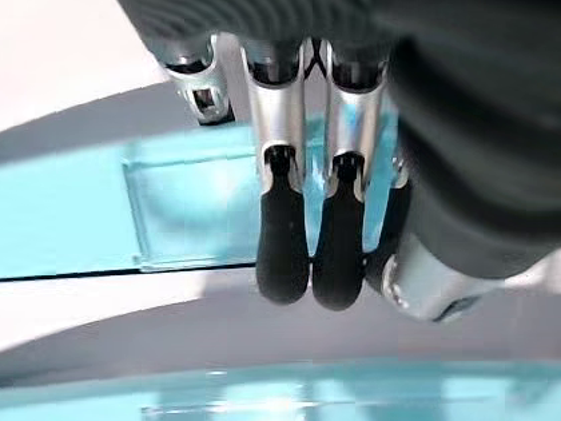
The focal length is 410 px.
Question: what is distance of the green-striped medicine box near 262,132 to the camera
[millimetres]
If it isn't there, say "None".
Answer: None

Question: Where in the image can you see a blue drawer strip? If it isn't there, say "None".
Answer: 34,229

